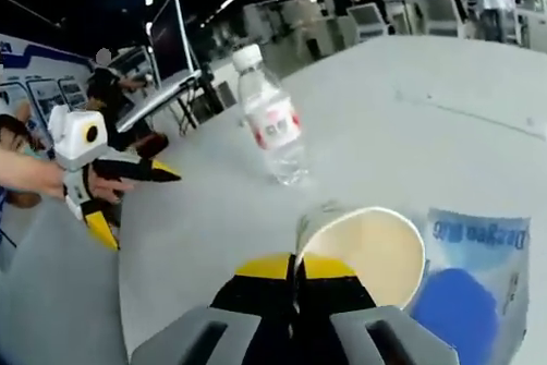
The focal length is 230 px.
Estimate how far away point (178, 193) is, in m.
0.378
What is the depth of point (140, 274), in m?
0.237
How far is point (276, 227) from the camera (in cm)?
25.0
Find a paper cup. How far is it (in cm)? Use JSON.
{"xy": [373, 240], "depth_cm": 10.7}
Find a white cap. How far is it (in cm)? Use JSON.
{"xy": [247, 57], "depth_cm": 22.0}
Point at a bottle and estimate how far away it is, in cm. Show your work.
Position in the image: (264, 100)
Endpoints: (248, 123), (292, 106)
Apparent size = sqrt((292 - 248)^2 + (123 - 106)^2) = 47 px
Actual size: about 5.3 cm
Distance = focal length * actual size / apparent size = 230 * 5.3 / 47 = 25.9 cm
